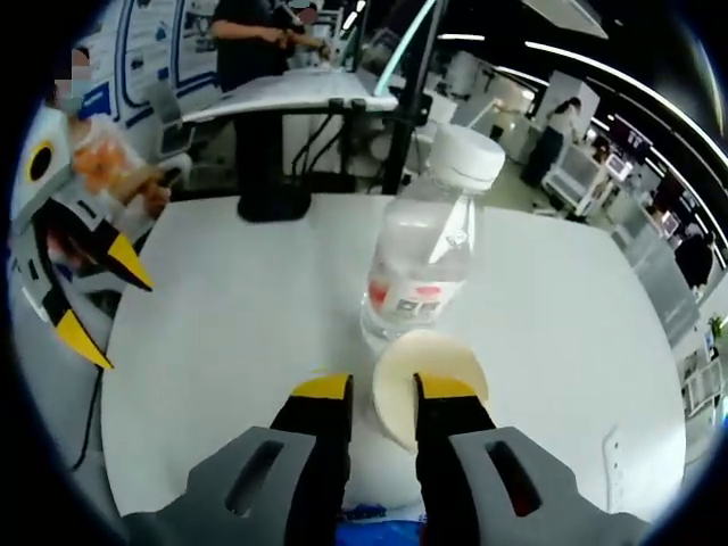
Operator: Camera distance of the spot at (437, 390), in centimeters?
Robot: 8.7 cm
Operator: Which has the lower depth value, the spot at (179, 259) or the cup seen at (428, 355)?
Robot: the cup seen at (428, 355)
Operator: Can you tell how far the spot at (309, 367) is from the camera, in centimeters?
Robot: 18.0 cm
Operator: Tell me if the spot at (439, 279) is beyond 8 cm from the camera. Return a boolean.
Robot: true
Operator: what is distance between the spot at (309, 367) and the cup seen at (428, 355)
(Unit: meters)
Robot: 0.104 m
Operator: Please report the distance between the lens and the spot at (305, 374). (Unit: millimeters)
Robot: 175 mm
